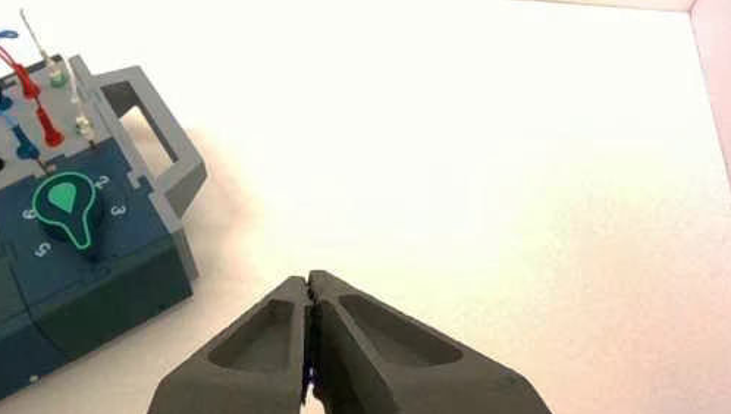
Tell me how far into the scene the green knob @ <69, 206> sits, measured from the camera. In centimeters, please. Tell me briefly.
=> Approximately 38.0 centimeters.
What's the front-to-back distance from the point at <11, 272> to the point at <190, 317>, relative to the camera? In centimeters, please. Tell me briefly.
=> Just about 7.3 centimeters.
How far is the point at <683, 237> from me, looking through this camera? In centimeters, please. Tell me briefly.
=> Around 52.0 centimeters.
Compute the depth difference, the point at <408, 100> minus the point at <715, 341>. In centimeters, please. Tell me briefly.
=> 10.2 centimeters more distance.
